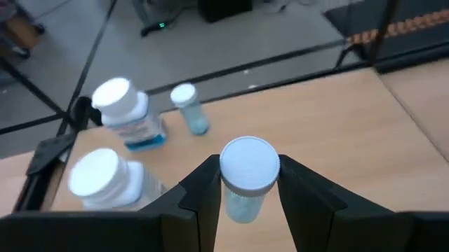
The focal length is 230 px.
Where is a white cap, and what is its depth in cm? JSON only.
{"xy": [250, 162], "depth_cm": 9.5}
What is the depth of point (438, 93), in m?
0.293
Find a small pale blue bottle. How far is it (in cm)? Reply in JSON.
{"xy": [184, 94], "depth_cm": 22.7}
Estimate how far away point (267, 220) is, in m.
0.199
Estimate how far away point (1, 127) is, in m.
1.877
